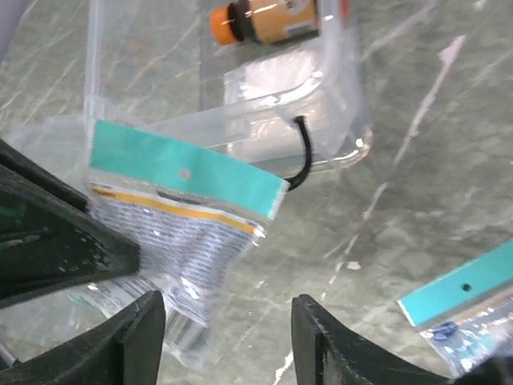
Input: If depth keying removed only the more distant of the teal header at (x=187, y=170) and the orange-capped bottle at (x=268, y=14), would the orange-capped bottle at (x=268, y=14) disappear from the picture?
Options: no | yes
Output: yes
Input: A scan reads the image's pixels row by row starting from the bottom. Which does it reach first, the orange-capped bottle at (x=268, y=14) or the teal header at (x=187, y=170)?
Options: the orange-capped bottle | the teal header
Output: the teal header
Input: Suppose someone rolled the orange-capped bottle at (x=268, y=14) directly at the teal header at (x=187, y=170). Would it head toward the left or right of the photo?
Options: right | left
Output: left
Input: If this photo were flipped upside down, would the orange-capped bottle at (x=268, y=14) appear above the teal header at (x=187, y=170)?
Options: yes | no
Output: no
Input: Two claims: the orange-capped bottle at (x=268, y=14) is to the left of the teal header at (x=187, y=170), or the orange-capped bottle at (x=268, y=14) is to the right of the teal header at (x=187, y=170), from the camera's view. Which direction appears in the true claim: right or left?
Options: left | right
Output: right
